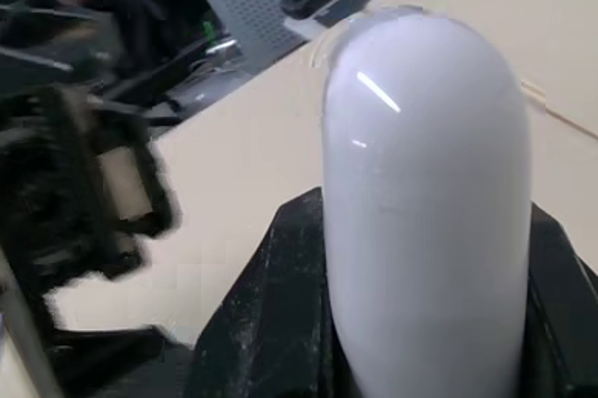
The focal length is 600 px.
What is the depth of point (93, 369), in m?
0.157
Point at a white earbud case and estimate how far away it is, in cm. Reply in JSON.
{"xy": [428, 232], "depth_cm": 5.8}
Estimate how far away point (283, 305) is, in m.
0.064
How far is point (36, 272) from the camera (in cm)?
15.0
